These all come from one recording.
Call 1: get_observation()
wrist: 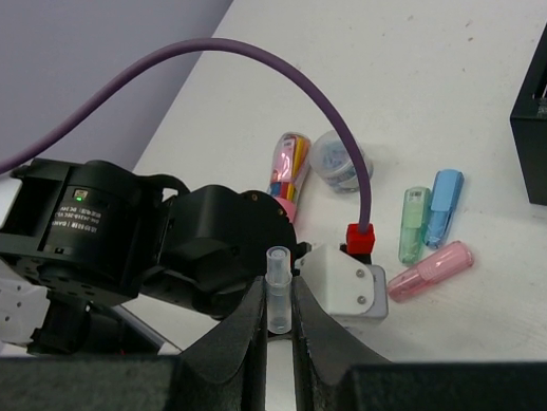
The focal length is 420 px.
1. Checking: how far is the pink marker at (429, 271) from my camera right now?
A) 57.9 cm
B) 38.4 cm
B
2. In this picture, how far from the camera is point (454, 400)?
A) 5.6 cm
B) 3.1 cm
B
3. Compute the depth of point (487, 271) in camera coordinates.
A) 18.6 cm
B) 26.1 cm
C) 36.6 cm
C
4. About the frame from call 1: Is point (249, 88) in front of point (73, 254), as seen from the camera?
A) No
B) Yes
A
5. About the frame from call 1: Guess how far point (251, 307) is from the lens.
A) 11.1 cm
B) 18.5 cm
A
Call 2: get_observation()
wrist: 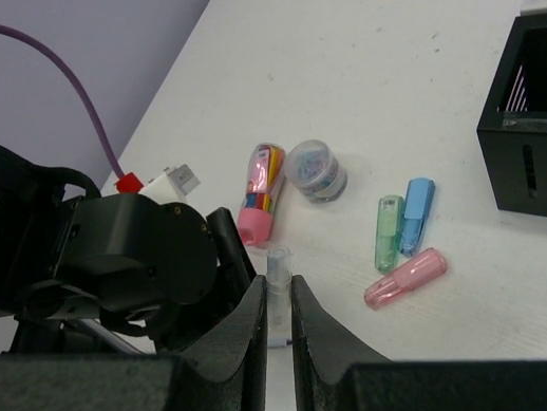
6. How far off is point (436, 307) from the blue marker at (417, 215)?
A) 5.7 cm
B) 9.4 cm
B
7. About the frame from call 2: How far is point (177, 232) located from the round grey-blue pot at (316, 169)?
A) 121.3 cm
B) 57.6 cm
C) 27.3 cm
C
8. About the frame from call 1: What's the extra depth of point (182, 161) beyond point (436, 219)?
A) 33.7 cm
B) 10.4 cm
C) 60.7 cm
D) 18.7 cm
A
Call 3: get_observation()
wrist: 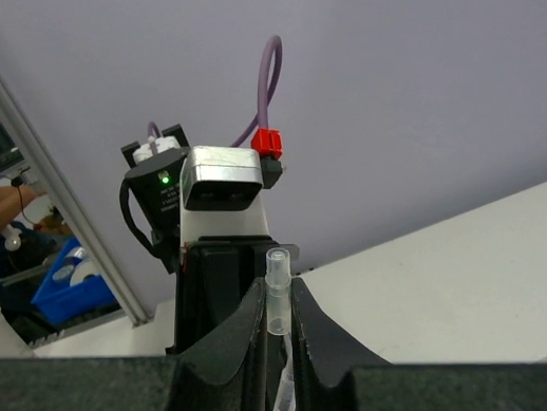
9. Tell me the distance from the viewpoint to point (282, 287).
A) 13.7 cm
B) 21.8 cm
A
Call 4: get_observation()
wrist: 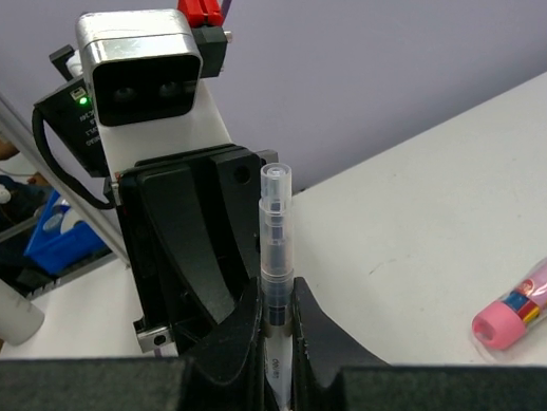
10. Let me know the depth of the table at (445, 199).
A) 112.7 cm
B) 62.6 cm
B
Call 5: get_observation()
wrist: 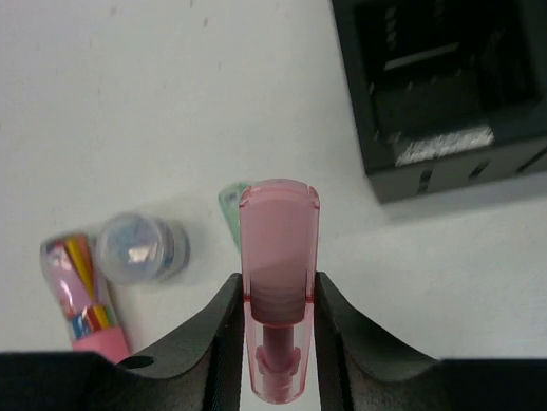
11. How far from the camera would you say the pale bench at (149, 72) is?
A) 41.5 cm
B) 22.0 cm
A
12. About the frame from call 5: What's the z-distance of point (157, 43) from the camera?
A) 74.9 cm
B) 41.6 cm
B
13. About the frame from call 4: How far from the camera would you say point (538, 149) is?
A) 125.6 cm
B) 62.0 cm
B
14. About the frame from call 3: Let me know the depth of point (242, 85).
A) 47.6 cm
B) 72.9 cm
B
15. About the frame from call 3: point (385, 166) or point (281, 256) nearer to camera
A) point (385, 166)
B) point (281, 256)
B
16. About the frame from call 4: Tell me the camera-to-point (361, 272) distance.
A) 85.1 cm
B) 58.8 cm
B
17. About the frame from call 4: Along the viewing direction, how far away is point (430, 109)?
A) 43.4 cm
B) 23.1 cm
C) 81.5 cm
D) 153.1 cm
C
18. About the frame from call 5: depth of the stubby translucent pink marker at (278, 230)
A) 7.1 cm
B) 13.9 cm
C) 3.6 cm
B
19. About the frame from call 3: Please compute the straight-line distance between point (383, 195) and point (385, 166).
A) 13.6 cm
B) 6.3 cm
B
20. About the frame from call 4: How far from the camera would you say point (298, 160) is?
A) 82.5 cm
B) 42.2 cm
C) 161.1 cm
A
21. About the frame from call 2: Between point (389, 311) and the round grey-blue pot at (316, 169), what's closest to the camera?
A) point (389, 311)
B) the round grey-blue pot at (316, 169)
A
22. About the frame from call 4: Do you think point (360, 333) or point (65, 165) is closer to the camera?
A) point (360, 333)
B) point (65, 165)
A
